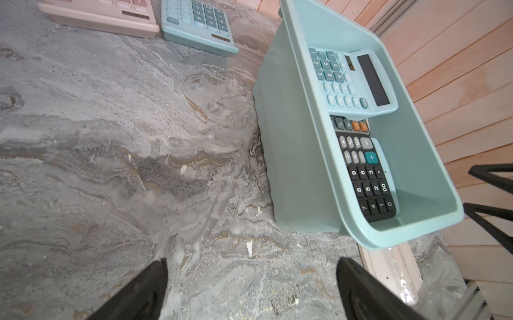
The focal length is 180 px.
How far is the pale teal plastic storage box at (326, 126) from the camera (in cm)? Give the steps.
True span ~ 25.2 cm
Opposite edges: (278, 27), (386, 247)
Apparent span = sqrt((386 - 278)**2 + (247 - 27)**2) = 245 px
Distance from the camera = focal length * true span / apparent span = 180 * 25.2 / 245 = 18.5 cm
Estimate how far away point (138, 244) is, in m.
0.19
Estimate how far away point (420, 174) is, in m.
0.25
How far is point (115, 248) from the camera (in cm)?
18.0
